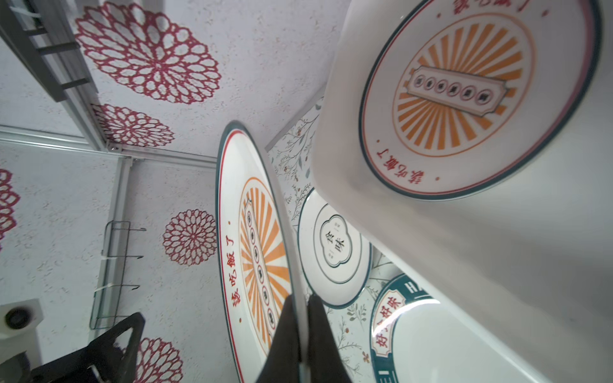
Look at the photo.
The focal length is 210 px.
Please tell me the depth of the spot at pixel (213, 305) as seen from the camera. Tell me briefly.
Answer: That's 703 mm.
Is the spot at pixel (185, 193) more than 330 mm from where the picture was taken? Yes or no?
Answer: Yes.
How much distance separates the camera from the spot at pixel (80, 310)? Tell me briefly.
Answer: 544 mm from the camera.
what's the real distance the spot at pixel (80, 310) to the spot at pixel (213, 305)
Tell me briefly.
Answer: I get 323 mm.
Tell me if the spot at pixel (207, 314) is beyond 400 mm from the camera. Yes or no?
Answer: Yes.
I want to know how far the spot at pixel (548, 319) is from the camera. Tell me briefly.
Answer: Looks like 140 mm.
